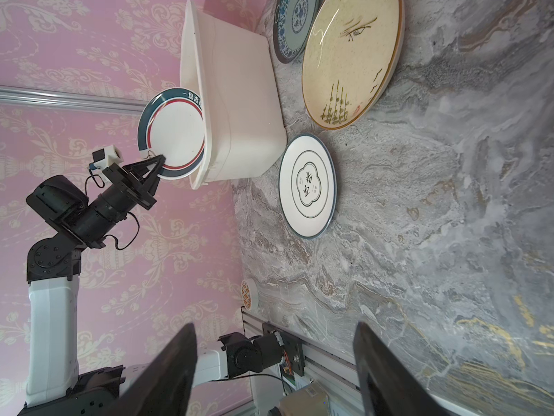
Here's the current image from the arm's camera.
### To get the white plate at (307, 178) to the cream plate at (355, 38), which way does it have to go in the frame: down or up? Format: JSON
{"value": "up"}

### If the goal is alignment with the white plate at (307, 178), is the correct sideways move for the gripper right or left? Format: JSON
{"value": "right"}

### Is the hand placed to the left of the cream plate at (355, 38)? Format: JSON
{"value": true}

